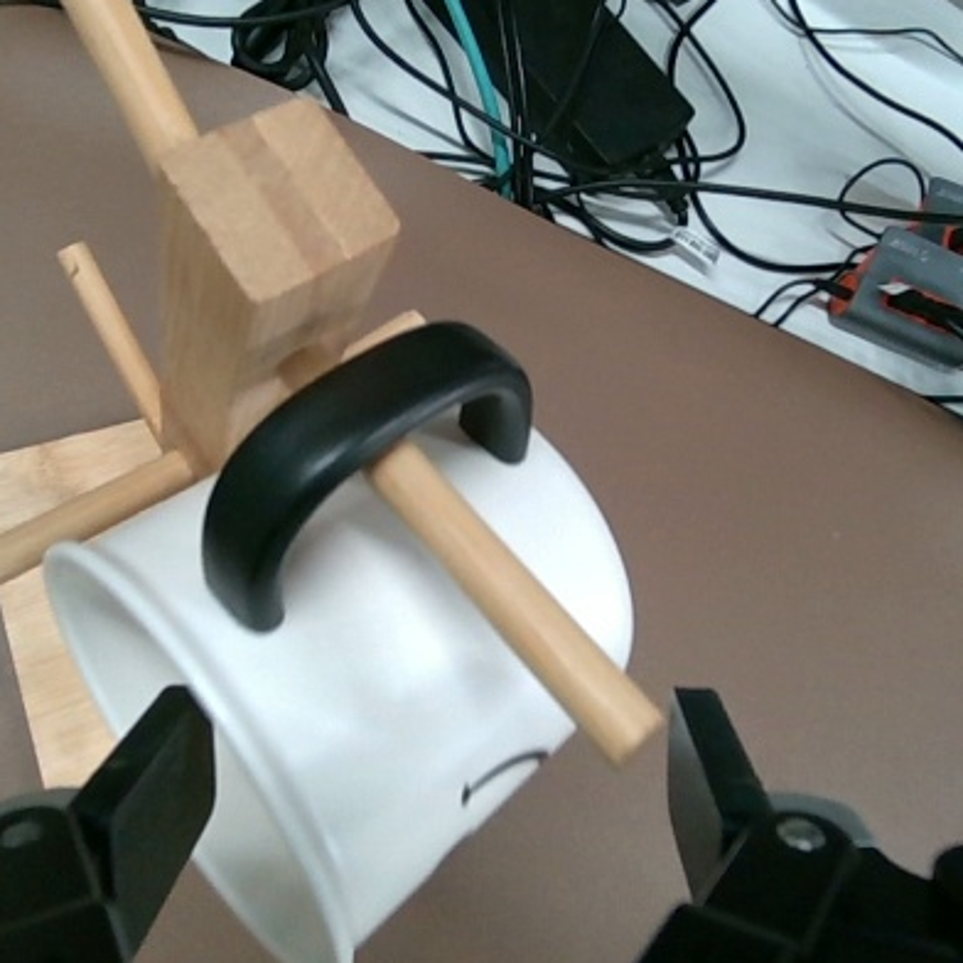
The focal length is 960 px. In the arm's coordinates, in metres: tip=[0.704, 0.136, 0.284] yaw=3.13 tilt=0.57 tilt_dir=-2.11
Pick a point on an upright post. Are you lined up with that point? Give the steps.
Upright post: pixel (261, 261)
Spot straight below the gripper: (439, 753)
Error right in the image ≈ -0.040 m
Error up in the image ≈ 0.059 m
Image right, in the arm's axes = (cos(yaw), sin(yaw)) = (cos(3.13), sin(3.13)) = (-1.000, 0.012)
Image up, in the arm's axes = (-sin(yaw), cos(yaw)) = (-0.012, -1.000)
Move = error right · image right + error up · image up = -0.040 · (-1.000, 0.012) + 0.059 · (-0.012, -1.000) = (0.039, -0.059) m
Goal = tip + move = (0.704, 0.136) + (0.039, -0.059) = (0.743, 0.077) m
Distance to move = √(0.039² + (-0.059)²) = 0.071 m
Lined up (within 0.02 m)? 0.071 ≥ 0.02, so no
